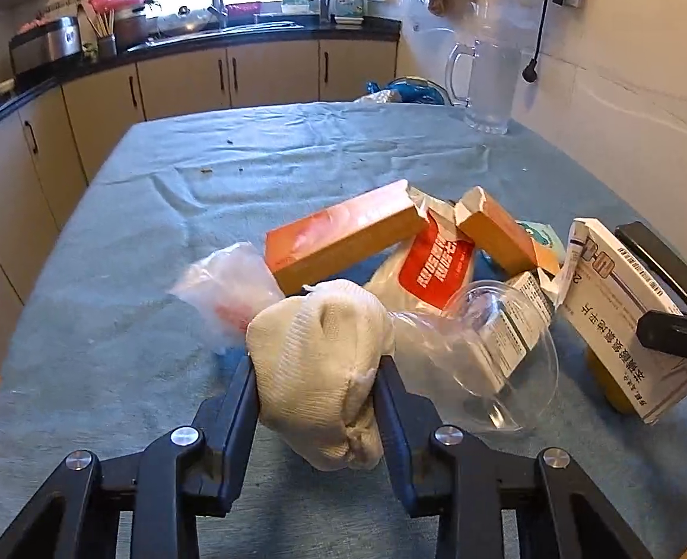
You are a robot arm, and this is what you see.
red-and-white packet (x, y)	[434, 263]
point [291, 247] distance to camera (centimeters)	23
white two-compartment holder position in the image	not in view
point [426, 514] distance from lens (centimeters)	7
